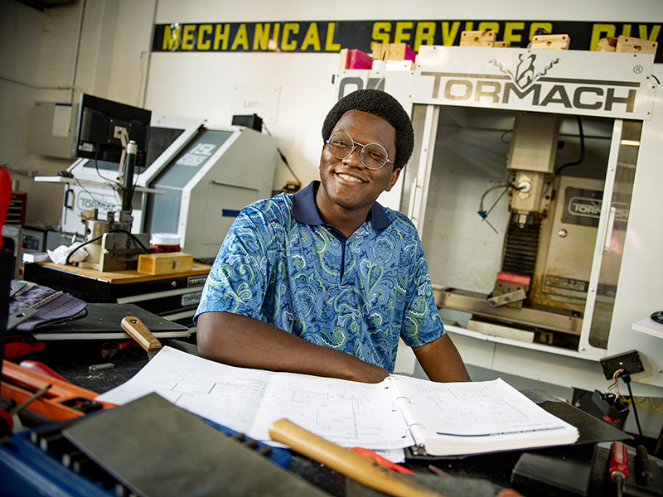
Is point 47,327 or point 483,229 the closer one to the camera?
point 47,327

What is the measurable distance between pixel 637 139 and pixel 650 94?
0.64 feet

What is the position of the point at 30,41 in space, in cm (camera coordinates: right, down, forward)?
(-279, -191, 417)

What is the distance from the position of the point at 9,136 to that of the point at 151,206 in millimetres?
2420

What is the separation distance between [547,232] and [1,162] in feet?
15.1

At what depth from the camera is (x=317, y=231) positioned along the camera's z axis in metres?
1.23

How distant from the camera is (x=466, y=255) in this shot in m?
3.06

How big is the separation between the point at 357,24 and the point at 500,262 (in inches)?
80.4

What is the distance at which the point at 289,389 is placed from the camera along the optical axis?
31.4 inches

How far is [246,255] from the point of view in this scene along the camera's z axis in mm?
1079

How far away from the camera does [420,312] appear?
4.35 feet

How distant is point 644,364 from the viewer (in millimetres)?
2016

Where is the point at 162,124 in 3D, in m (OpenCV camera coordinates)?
(-1.16, -0.85, 3.09)

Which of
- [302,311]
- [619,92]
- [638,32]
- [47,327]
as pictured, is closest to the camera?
[47,327]

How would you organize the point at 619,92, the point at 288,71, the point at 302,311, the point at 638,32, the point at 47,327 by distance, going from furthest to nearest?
the point at 288,71 → the point at 638,32 → the point at 619,92 → the point at 302,311 → the point at 47,327

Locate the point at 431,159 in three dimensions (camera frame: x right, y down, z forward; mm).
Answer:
(518, -463, 2342)

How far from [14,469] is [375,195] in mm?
1002

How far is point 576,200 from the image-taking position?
2.76 metres

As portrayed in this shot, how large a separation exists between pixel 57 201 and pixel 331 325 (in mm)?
4042

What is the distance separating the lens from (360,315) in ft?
4.05

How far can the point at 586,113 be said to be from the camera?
81.1 inches

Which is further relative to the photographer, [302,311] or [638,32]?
[638,32]

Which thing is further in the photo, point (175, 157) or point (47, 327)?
point (175, 157)
